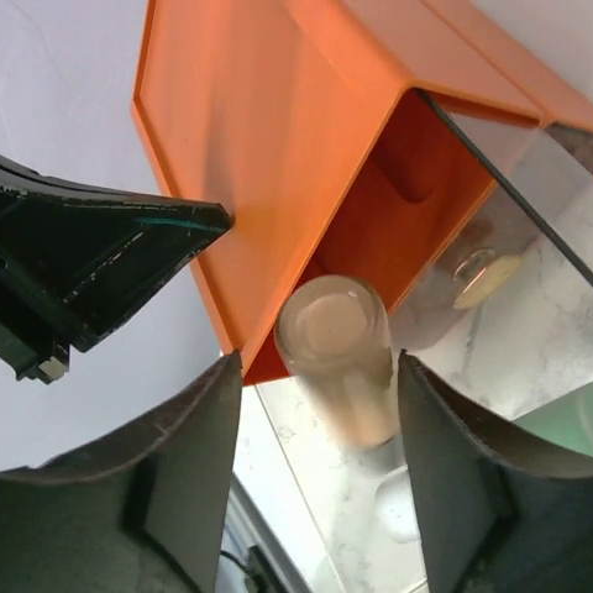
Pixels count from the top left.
The Euclidean distance from the gripper fingertips to the orange box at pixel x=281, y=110 is 10.2 cm.
